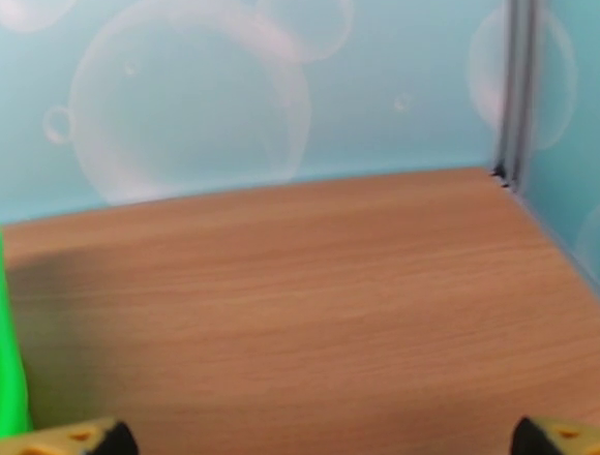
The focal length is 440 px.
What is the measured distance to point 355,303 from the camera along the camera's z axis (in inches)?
11.73

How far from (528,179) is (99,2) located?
542mm

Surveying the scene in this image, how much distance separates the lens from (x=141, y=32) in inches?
16.05

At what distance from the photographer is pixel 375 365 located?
0.25m

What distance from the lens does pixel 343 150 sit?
50.1cm

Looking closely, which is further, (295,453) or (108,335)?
(108,335)

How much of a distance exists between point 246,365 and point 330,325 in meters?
0.06

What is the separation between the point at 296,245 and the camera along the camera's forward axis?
0.36 meters

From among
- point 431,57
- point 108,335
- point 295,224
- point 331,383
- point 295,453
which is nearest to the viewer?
point 295,453

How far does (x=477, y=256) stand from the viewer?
328 mm

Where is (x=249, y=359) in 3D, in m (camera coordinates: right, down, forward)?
(-0.032, 0.082, 0.263)

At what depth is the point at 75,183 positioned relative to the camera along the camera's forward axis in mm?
489

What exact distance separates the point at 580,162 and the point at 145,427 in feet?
1.47

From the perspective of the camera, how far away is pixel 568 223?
0.41 m

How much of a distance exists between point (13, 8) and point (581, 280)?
636 millimetres

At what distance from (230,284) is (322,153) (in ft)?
0.75

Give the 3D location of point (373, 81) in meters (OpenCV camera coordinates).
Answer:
(0.080, -0.162, 0.459)

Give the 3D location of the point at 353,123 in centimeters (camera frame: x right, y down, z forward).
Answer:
(6.0, -11.8, 48.4)

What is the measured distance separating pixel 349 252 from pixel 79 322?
22.3 centimetres

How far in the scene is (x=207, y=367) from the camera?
0.26 metres

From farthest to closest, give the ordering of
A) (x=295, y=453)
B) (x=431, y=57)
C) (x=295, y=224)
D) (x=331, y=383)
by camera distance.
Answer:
(x=431, y=57) > (x=295, y=224) > (x=331, y=383) > (x=295, y=453)

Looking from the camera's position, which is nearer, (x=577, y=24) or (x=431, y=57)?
(x=577, y=24)

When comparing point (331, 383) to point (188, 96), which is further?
point (188, 96)
